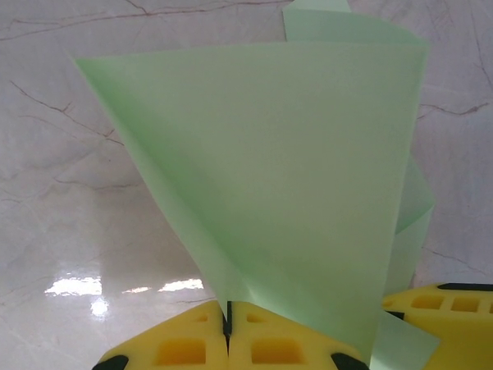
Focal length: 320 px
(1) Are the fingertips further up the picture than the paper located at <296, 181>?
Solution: No
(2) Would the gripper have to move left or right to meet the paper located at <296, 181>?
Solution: Right
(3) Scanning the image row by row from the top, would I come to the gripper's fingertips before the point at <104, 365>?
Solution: Yes
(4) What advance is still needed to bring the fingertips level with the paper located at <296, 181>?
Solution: 4.1 centimeters
